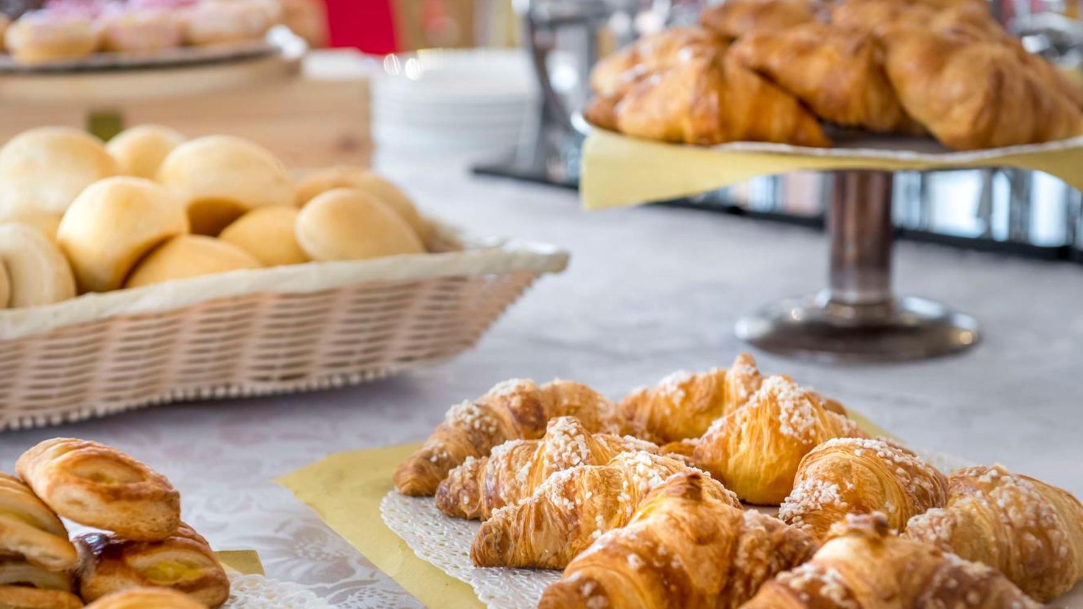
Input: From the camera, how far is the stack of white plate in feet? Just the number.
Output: 6.7
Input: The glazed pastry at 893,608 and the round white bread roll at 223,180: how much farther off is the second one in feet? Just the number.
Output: 1.4
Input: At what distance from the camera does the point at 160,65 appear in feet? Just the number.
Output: 6.1
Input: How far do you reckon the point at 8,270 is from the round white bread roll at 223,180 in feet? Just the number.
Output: 0.5
